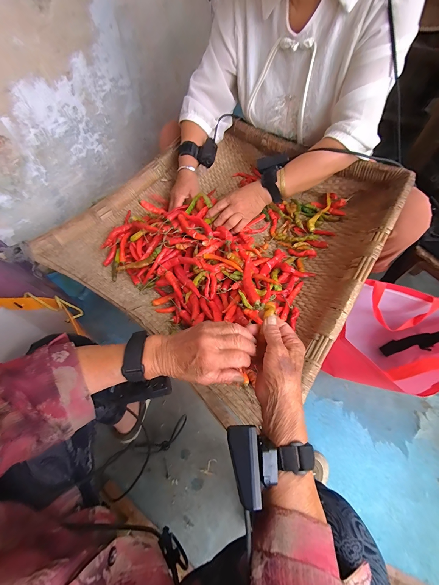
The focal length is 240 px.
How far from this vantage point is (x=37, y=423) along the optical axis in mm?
301

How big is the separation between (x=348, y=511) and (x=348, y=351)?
0.336 metres

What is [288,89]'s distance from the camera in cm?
55.8

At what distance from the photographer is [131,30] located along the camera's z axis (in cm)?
72.5

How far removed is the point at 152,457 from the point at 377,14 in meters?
1.057

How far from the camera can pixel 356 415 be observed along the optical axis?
0.719 metres

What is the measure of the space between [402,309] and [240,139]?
642 millimetres

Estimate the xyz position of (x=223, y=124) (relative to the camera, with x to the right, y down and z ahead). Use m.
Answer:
(0.011, -0.449, 0.647)

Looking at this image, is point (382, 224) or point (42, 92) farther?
point (42, 92)

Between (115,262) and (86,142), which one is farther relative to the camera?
(86,142)

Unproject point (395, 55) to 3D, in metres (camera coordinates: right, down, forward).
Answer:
(0.317, -0.427, 0.436)

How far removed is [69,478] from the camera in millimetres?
338

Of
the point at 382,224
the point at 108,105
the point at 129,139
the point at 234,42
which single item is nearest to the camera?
the point at 382,224

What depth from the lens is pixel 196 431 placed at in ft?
2.271

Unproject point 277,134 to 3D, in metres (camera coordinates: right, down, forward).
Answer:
(0.150, -0.411, 0.627)

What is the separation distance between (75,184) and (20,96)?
234 millimetres

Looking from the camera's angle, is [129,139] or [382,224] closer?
[382,224]

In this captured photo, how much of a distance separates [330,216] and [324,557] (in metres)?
0.618

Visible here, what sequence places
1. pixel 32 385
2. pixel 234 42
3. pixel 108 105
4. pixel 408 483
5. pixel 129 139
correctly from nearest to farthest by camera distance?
1. pixel 32 385
2. pixel 234 42
3. pixel 408 483
4. pixel 108 105
5. pixel 129 139

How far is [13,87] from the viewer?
526 mm

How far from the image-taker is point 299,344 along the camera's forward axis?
1.065ft

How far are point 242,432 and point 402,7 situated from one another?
701 millimetres

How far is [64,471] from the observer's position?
0.339 meters
